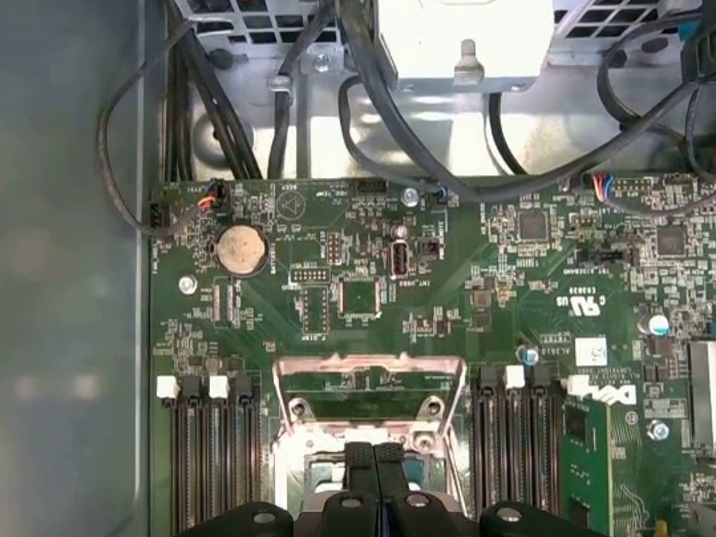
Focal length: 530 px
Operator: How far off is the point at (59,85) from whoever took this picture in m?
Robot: 0.157 m.
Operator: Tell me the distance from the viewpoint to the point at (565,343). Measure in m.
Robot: 0.221 m.
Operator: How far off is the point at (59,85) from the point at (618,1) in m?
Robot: 0.205 m.
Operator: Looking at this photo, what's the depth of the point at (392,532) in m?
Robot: 0.110 m.
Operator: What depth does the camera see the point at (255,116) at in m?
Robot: 0.242 m.
